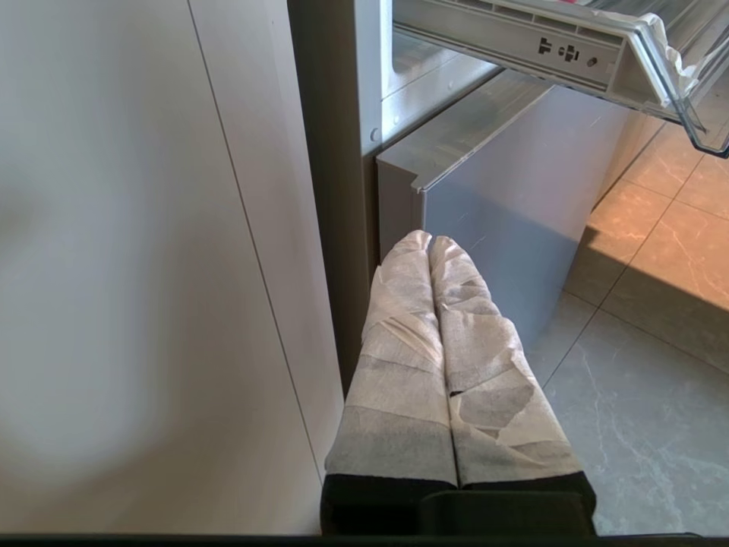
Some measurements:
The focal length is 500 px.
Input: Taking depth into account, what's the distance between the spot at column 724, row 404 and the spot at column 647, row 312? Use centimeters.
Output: 27.2 centimetres
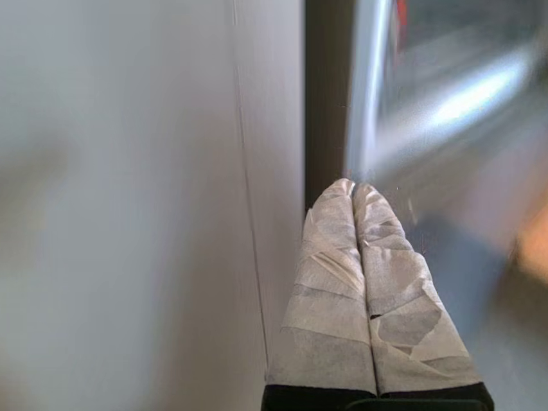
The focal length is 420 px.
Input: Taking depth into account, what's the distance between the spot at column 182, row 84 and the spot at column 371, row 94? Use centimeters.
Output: 17.8 centimetres
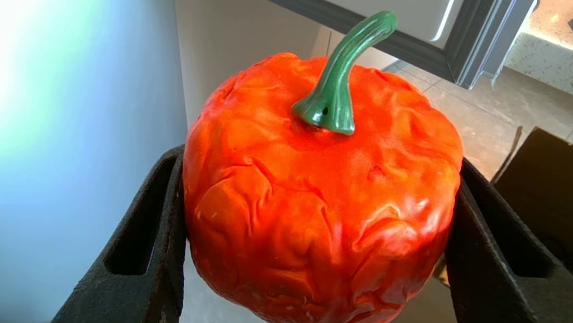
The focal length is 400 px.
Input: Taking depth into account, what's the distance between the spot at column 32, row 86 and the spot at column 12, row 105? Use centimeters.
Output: 4.2 centimetres
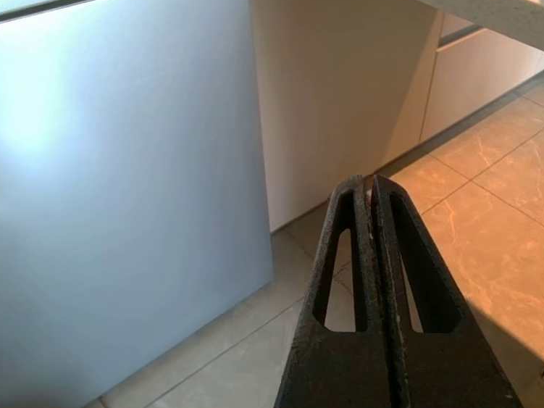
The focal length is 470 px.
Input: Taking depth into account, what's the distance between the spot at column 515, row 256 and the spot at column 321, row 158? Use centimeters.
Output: 59.5 centimetres
